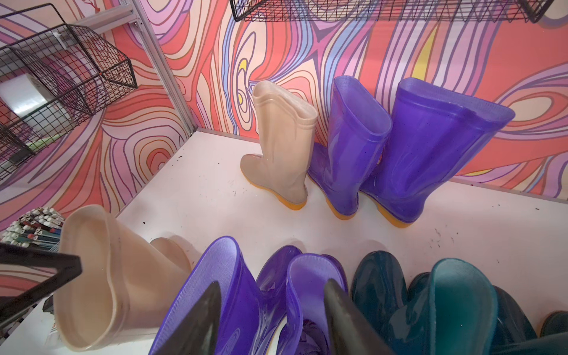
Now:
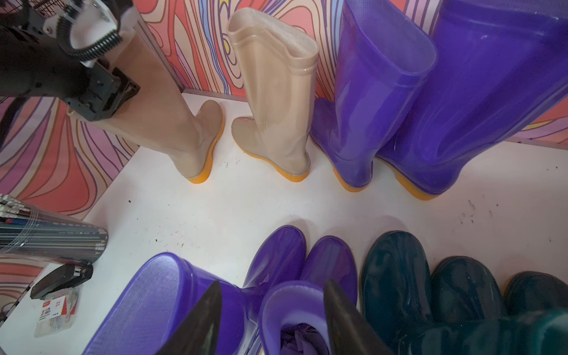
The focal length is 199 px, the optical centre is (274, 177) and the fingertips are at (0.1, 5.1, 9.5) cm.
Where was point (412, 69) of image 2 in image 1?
[377, 131]
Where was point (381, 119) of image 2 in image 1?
[360, 161]
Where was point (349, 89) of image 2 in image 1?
[338, 139]
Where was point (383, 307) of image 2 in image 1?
[372, 315]
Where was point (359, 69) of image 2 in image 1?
[344, 127]
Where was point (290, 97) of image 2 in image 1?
[295, 143]
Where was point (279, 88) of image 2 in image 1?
[287, 136]
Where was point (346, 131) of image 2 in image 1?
[337, 169]
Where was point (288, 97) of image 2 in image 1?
[293, 143]
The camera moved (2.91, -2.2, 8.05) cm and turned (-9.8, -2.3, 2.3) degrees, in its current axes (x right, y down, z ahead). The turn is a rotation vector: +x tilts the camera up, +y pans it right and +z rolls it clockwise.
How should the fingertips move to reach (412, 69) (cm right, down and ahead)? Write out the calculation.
Match in image 1: (377, 131)
Lens distortion: small
Corrected for the turn = (377, 131) rotated by (9.8, 2.3, -2.3) degrees = (391, 87)
Parallax in x = 391 − 412 = -21 px
Pixels from centre = 391 − 274 = 117 px
Depth = (focal length × move right − pixels from centre × move ahead) ÷ parallax = (199 × 2.91 − 117 × 8.05) ÷ (-21) = (579.09 − 941.85) ÷ (-21) = -362.76 ÷ (-21) = 17.3 cm
Right of the camera ≈ 12.1 cm
Down from the camera ≈ -8.7 cm
From the fingertips = (right, down, depth) − fingertips = (12.1, -8.7, 17.3) − (0.1, 5.1, 9.5) = (12.0, -13.8, 7.8) cm
Is that point where the fingertips would close? no
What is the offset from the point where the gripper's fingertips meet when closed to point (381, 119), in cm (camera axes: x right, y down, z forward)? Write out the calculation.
Match in image 1: (360, 161)
Lens distortion: small, but non-square pixels can throw off triangulation
Depth ≈ 23.1 cm
Right of the camera ≈ 12.5 cm
Down from the camera ≈ -6.3 cm
From the fingertips = (right, down, depth) − fingertips = (12.5, -6.3, 23.1) − (0.1, 5.1, 9.5) = (12.4, -11.4, 13.6) cm
Is that point where the fingertips would close? no
